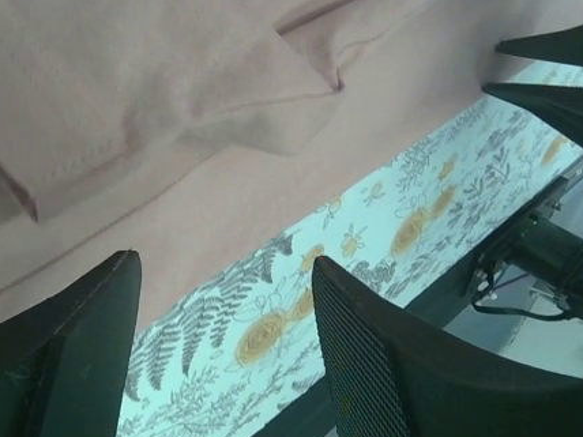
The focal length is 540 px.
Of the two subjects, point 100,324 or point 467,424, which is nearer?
point 467,424

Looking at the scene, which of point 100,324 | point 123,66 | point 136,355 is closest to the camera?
point 100,324

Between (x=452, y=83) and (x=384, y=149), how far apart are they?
6.2cm

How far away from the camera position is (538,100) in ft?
1.05

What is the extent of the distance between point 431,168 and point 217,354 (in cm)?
19.1

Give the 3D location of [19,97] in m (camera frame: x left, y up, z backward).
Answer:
(0.074, 0.033, -0.137)

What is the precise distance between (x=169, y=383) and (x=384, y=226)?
0.18 meters

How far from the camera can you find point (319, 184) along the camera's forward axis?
275mm

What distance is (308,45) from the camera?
0.20 m

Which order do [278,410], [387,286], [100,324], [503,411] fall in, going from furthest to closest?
[387,286], [278,410], [100,324], [503,411]

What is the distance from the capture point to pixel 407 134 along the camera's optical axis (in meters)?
0.32

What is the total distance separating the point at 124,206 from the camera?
0.613 feet

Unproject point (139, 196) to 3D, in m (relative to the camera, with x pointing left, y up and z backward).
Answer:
(0.055, 0.008, -0.190)

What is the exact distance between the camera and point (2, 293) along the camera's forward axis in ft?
0.55

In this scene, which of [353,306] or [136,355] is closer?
[353,306]

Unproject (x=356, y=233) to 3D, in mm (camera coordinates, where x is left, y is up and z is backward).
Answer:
(-39, -9, -341)

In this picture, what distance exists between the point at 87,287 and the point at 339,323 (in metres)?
0.05

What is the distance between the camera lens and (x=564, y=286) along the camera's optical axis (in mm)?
587

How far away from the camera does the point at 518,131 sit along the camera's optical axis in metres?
0.47

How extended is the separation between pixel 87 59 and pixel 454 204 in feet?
1.17

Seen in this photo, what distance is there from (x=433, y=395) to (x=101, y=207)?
5.65 inches

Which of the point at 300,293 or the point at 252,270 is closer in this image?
the point at 252,270

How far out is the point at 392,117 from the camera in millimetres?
295
